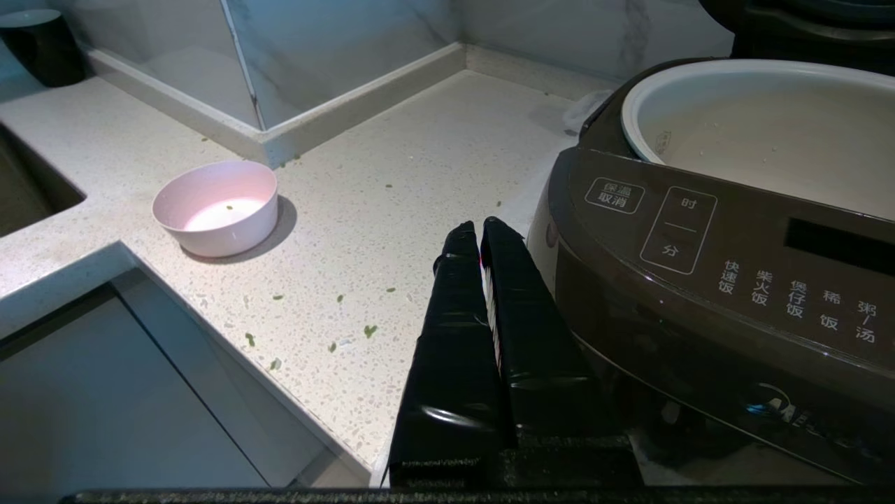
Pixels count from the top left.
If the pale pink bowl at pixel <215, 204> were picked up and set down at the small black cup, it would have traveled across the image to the left.
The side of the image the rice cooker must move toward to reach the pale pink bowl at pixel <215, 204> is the left.
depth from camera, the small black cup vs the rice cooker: farther
